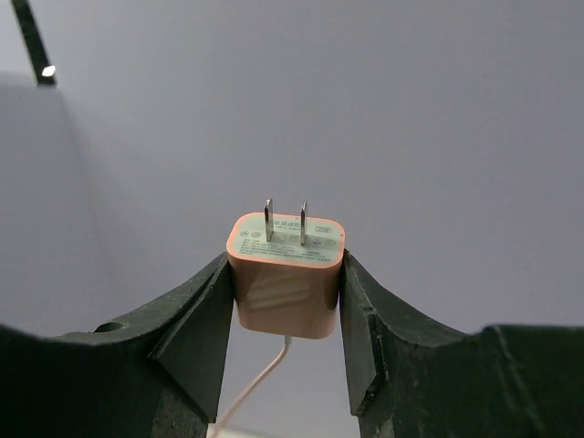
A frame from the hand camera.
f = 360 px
Query: Locate a pink plug and estimate the distance from the camera (cm).
Result: (x=287, y=251), 12.5 cm
Query: depth from camera for point (x=424, y=327)
Result: It's 7.4 cm away.
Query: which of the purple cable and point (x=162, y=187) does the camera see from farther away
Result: This image doesn't seem to have a purple cable in it.
